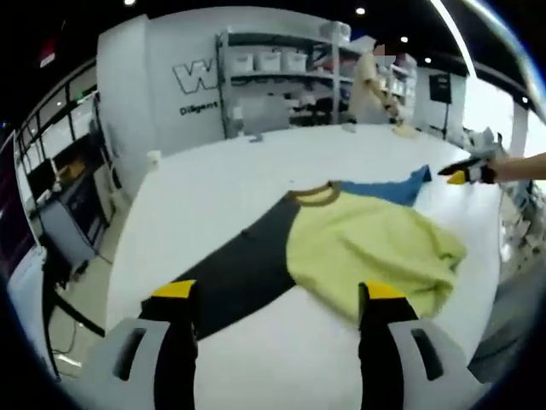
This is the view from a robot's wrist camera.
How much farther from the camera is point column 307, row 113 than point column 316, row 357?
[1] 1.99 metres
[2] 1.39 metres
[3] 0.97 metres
[1] 1.99 metres
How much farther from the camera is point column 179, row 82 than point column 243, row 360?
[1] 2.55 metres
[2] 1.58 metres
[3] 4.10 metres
[2] 1.58 metres
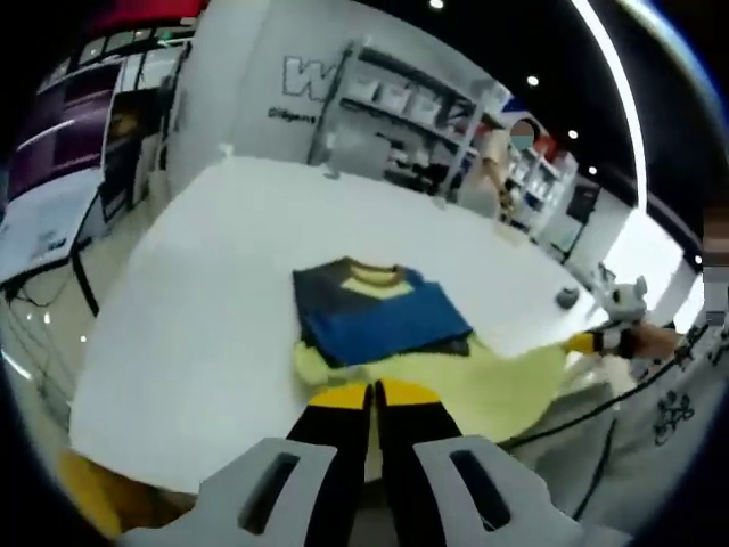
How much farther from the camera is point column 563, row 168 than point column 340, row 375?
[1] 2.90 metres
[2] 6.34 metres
[1] 2.90 metres
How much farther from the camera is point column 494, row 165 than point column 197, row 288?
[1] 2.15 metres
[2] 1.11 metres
[2] 1.11 metres
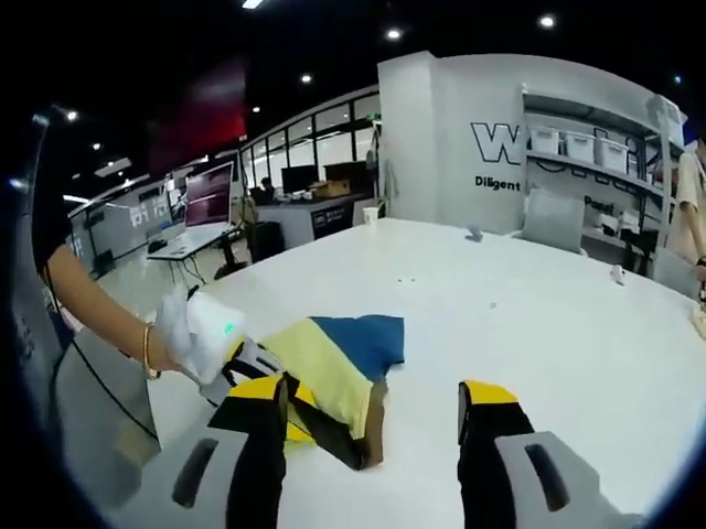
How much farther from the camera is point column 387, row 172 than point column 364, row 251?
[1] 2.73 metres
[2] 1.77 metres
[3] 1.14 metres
[2] 1.77 metres
